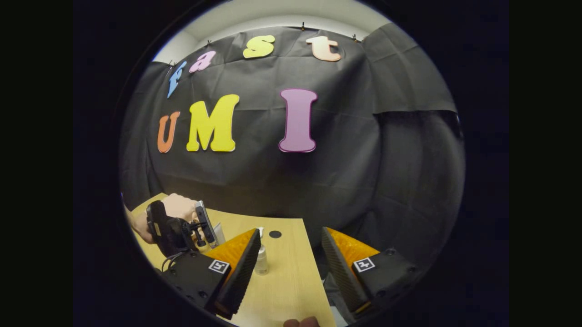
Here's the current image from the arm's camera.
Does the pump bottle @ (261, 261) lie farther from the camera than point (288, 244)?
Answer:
no
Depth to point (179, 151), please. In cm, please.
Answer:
roughly 69.4cm
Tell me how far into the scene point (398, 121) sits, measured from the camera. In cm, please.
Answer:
roughly 55.4cm
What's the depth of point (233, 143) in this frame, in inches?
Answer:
roughly 26.8in
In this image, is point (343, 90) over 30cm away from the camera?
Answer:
yes
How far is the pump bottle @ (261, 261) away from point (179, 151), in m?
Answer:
roughly 0.789m
